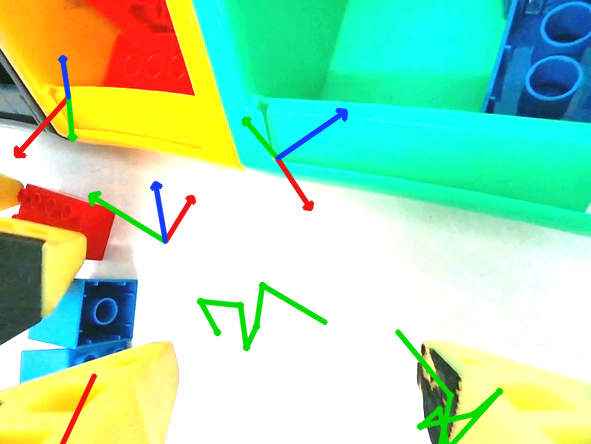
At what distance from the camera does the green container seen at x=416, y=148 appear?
roughly 3.9 inches
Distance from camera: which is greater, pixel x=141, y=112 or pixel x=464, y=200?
pixel x=141, y=112
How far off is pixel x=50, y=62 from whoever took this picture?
roughly 6.8 inches
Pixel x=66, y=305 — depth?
roughly 6.8 inches
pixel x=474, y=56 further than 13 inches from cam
no
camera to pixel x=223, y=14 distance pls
roughly 3.8 inches
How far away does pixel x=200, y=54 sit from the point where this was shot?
roughly 4.3 inches
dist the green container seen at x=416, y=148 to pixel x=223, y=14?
roughly 2.5 inches
